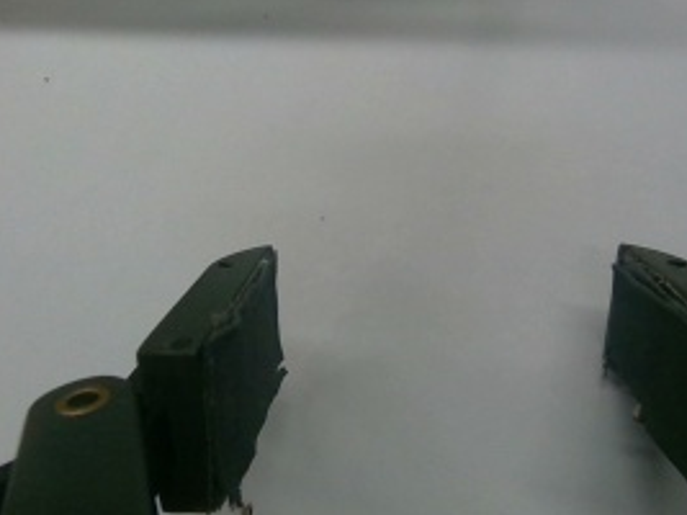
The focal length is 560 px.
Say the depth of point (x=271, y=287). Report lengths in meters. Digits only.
0.092
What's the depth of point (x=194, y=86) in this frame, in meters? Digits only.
0.174
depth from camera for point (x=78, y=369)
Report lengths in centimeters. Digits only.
13.2
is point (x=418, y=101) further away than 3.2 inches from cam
Yep
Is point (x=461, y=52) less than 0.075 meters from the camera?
Nope
